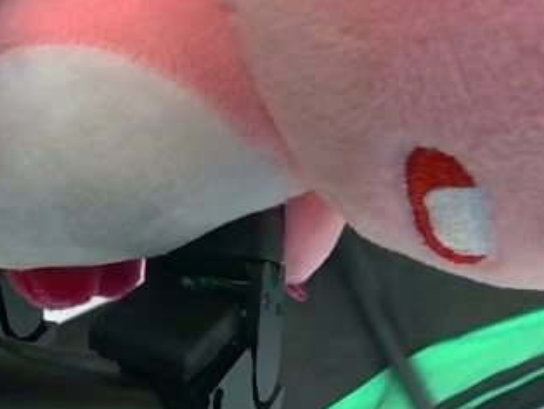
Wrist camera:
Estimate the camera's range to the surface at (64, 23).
8.1 centimeters

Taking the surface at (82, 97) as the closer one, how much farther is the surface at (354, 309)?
70.3 centimeters

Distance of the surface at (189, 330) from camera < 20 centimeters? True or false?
True

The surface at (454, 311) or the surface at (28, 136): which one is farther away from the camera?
The surface at (454, 311)

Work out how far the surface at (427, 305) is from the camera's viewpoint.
77.9 centimeters

